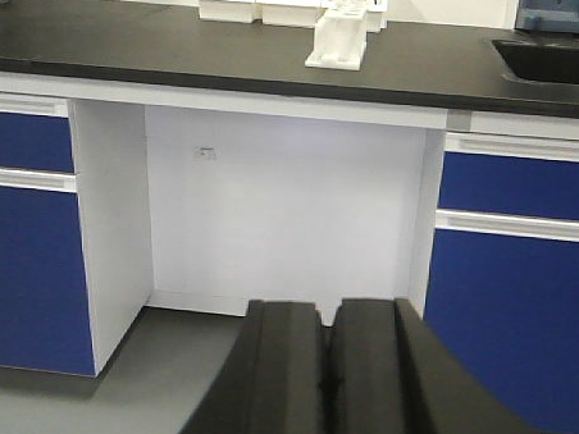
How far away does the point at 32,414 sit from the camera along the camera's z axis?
1430 mm

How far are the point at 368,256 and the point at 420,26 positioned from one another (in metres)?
0.612

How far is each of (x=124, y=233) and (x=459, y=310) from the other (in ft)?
2.502

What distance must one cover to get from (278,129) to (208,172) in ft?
0.689

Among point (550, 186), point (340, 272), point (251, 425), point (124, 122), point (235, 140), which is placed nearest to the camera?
point (251, 425)

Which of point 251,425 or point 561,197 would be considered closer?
point 251,425

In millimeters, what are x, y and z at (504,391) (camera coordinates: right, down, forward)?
(419, 339, 1246)

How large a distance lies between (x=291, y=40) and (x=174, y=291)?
29.33 inches

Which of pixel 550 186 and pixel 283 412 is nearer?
pixel 283 412

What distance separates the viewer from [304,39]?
54.76 inches

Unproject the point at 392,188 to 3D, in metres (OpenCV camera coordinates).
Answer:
(0.245, -0.066, 1.495)

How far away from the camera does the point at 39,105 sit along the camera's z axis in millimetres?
1160

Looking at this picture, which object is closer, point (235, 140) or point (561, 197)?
point (561, 197)

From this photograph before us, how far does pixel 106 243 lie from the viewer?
1.389 metres

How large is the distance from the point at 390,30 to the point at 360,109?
1.933ft

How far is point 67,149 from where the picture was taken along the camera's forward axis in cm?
119.0

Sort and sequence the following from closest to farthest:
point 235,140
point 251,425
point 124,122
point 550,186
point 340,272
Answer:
point 251,425 < point 550,186 < point 124,122 < point 235,140 < point 340,272

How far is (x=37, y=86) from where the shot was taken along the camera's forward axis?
1.127m

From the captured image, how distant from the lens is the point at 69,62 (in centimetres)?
109.8

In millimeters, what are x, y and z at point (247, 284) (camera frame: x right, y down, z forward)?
(-107, 177, 1675)

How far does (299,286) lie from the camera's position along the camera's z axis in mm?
1652

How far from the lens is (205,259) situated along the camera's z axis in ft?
5.450

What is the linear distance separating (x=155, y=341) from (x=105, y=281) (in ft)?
1.032
